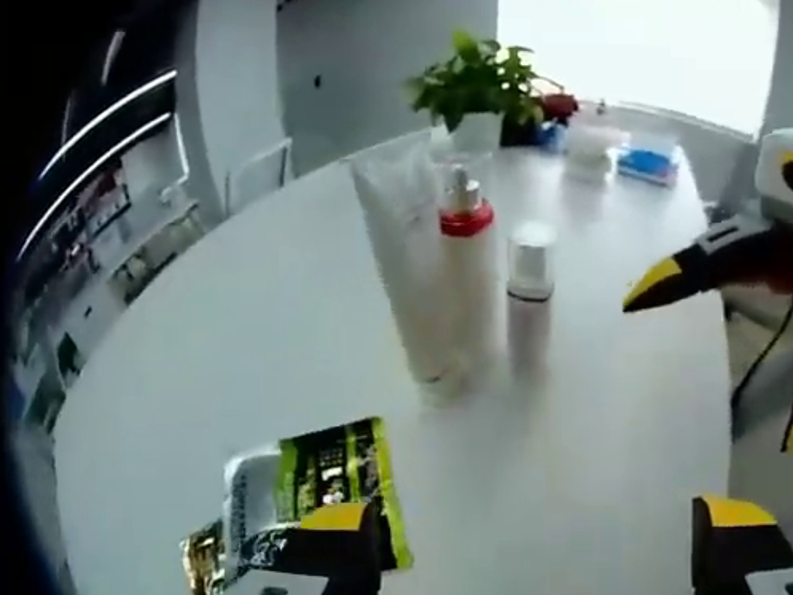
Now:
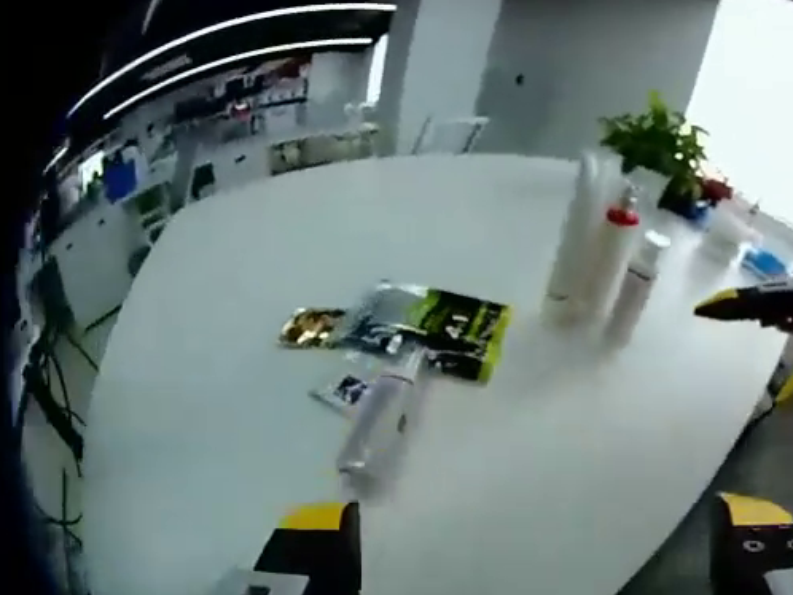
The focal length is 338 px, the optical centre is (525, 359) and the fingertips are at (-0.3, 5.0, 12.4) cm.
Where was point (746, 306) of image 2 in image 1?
[693, 277]
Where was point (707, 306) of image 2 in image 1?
[642, 295]
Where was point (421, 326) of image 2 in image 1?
[297, 515]
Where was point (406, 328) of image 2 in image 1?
[284, 527]
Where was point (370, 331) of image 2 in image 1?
[254, 549]
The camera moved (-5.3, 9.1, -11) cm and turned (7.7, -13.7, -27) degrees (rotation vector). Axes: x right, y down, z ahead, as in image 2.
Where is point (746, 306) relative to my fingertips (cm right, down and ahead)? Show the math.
Match in image 1: (693, 277)
Lens distortion: too large to triangulate
Depth ≈ 26.0 cm
Right of the camera ≈ 20.3 cm
Down from the camera ≈ -4.9 cm
Offset = (right, down, depth) − fingertips = (20.3, -4.9, 26.0) − (-0.3, 5.0, 12.4) = (20.6, -9.9, 13.6) cm
Is that point where the fingertips would close? no
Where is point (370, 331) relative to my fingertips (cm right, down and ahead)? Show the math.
Match in image 1: (254, 549)
Lens distortion: too large to triangulate
Depth ≈ 29.9 cm
Right of the camera ≈ -14.9 cm
Down from the camera ≈ -2.6 cm
Offset = (right, down, depth) − fingertips = (-14.9, -2.6, 29.9) − (-0.3, 5.0, 12.4) = (-14.6, -7.6, 17.5) cm
Is that point where the fingertips would close? no
